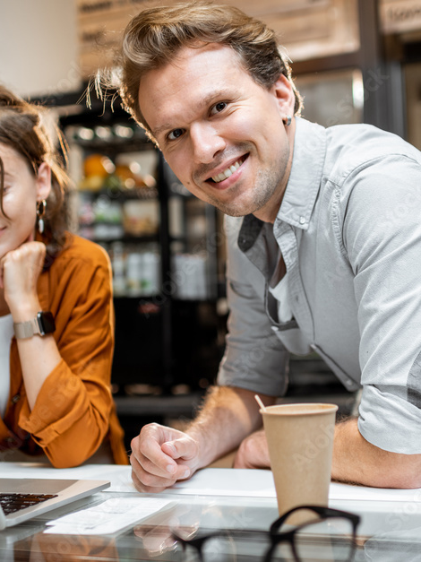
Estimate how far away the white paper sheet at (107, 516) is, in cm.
80.5
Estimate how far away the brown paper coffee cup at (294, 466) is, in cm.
71.8
